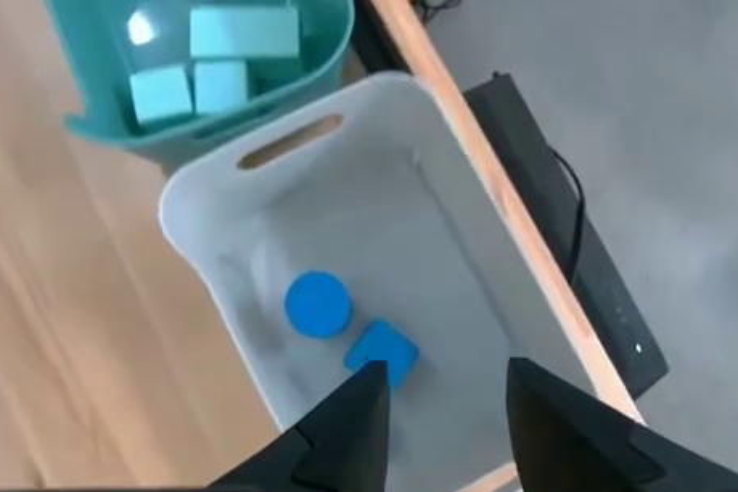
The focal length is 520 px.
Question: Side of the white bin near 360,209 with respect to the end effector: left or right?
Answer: For the white bin near 360,209, it's left.

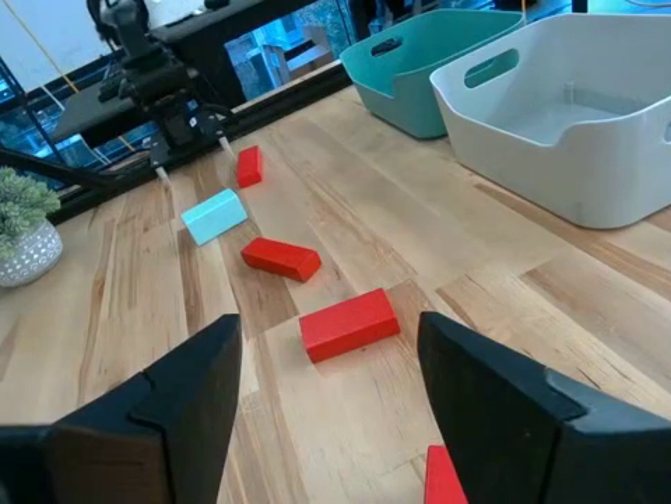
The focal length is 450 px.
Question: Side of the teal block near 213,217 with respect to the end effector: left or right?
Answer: For the teal block near 213,217, it's left.

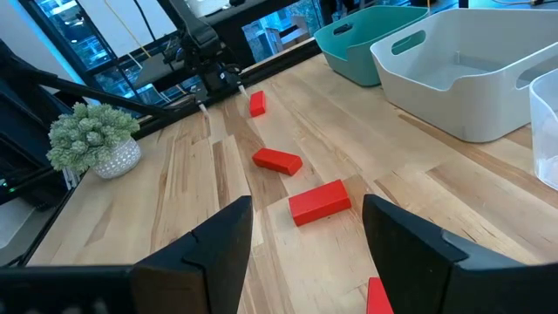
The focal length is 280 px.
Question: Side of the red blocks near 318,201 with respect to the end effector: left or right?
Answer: For the red blocks near 318,201, it's right.

